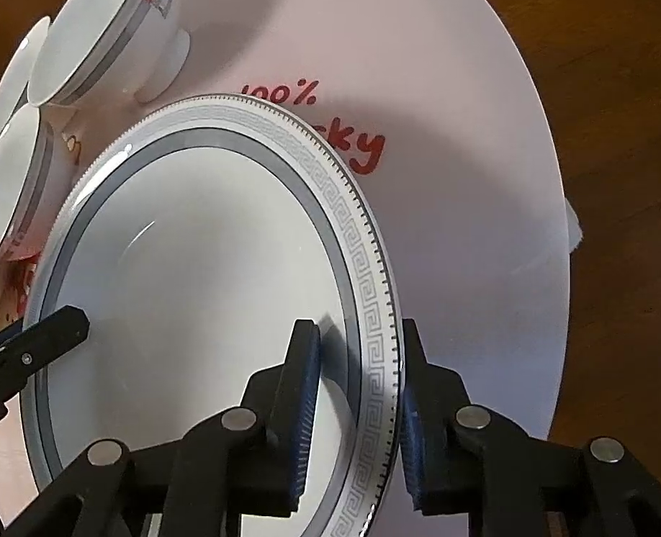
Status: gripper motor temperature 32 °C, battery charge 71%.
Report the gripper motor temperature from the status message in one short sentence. The gripper motor temperature is 32 °C.
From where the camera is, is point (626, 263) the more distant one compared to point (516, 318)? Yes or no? Yes
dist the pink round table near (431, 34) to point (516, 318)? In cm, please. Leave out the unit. 11.0
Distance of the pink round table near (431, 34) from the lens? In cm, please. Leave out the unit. 14.9
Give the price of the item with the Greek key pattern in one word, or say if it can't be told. Unknown
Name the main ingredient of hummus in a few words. Chickpeas.
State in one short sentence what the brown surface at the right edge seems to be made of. The brown surface seems to be made of wood.
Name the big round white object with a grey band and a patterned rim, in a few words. A dinner plate.
